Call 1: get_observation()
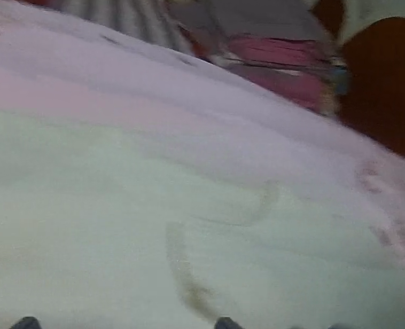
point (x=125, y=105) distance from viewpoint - 33 cm
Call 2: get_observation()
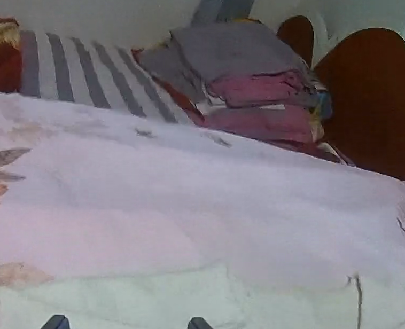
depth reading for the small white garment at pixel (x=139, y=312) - 19 cm
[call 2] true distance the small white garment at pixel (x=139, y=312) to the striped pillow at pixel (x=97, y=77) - 119 cm
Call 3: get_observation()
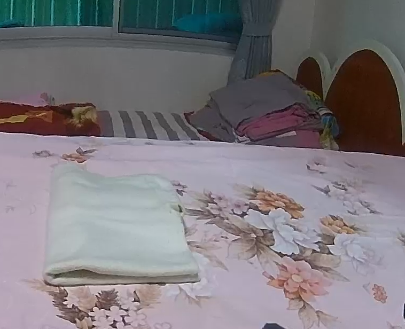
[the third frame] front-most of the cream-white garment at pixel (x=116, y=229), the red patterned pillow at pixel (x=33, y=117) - The cream-white garment
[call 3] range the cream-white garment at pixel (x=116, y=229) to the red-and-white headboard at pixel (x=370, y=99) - 162 cm
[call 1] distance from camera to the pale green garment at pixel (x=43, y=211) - 21 cm
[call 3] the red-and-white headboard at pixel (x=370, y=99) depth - 176 cm
